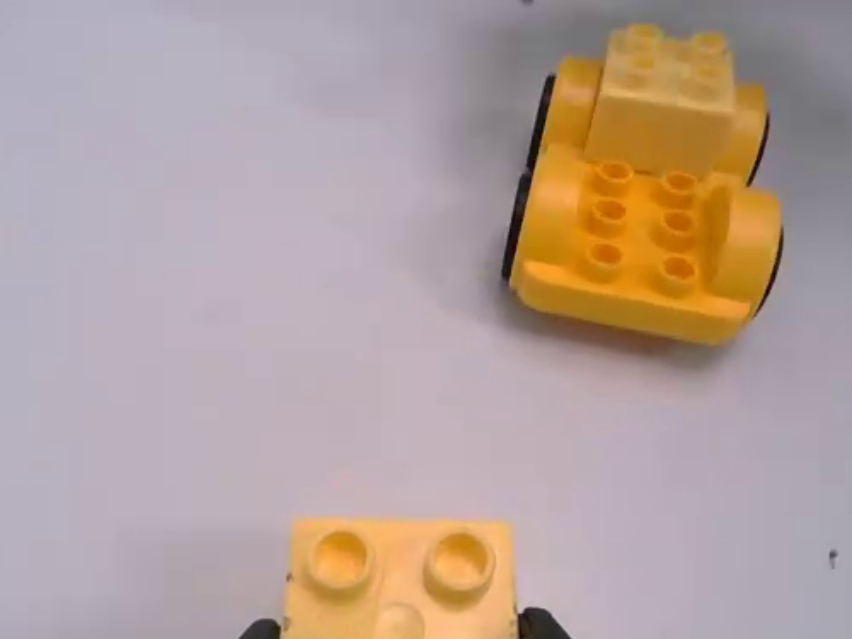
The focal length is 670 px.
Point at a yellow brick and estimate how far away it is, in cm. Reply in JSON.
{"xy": [667, 97], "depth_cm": 15.5}
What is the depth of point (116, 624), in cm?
12.1
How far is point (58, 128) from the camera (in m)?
0.208
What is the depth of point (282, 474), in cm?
13.9
